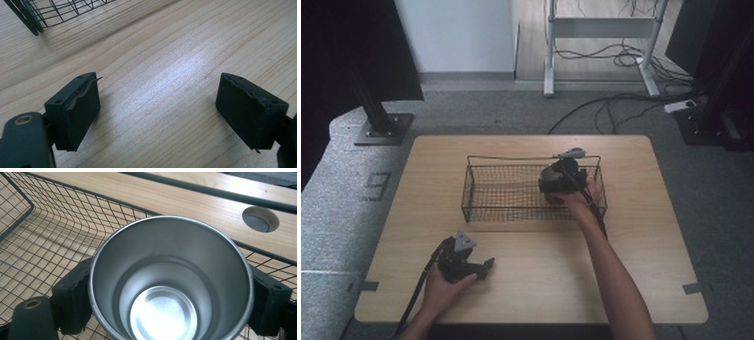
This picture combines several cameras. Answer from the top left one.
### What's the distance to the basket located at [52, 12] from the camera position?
5.4 inches

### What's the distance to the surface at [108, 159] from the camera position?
3.5 inches

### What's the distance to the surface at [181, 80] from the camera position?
4.4 inches

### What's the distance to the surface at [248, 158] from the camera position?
3.5 inches

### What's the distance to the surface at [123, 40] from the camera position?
5.0 inches

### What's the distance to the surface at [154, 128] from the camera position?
3.8 inches

